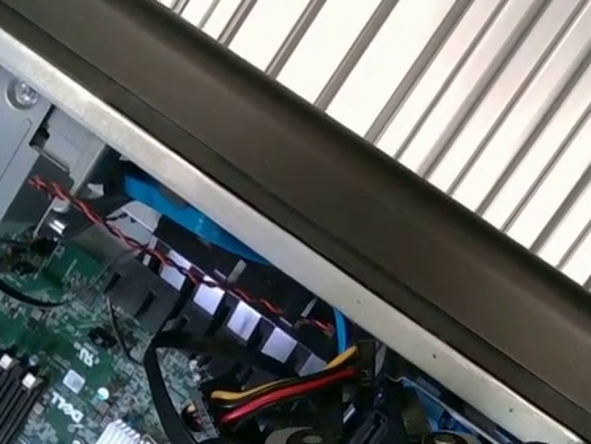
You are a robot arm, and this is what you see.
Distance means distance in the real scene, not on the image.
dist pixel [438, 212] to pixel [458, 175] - 175 millimeters.
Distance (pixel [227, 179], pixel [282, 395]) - 70 millimeters.
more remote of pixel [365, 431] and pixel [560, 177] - Pixel [560, 177].
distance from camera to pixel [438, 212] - 158 millimeters.
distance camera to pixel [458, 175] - 321 millimeters.
